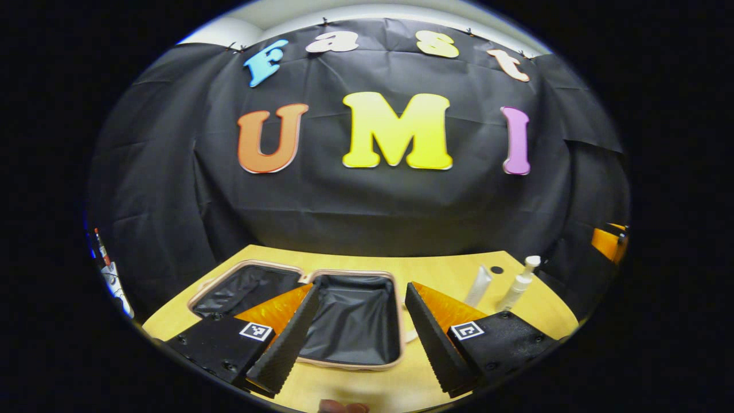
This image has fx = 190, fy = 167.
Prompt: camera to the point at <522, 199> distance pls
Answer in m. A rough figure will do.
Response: From the viewpoint of this photo, the point at <522, 199> is 0.52 meters away.

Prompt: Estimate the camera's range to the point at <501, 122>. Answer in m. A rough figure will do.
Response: The range from the camera to the point at <501, 122> is 0.45 meters.

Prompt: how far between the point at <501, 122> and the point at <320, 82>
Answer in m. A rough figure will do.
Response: The 3D distance between the point at <501, 122> and the point at <320, 82> comes to 0.67 meters.

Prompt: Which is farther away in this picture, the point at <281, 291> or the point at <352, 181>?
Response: Between the point at <281, 291> and the point at <352, 181>, the one lying at greater depth is the point at <352, 181>.

